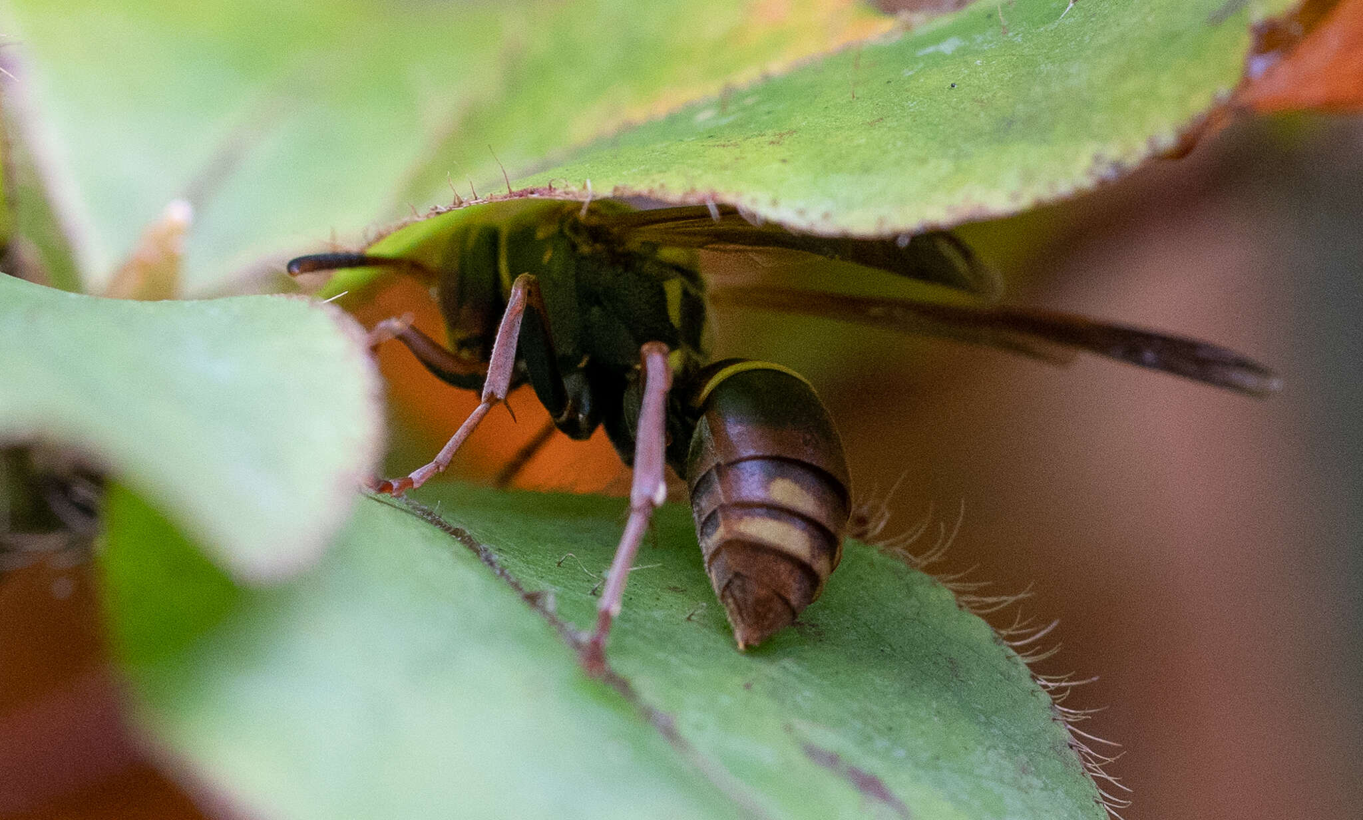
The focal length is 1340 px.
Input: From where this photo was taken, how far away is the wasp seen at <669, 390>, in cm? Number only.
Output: 3.1
